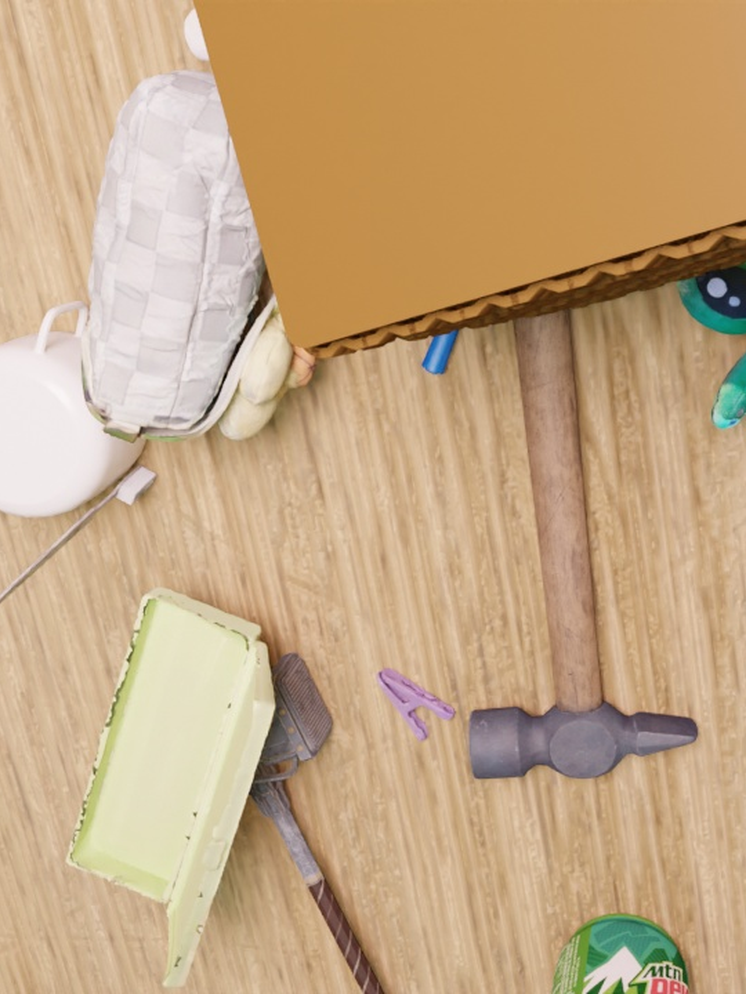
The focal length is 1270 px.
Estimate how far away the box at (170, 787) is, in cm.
69.9
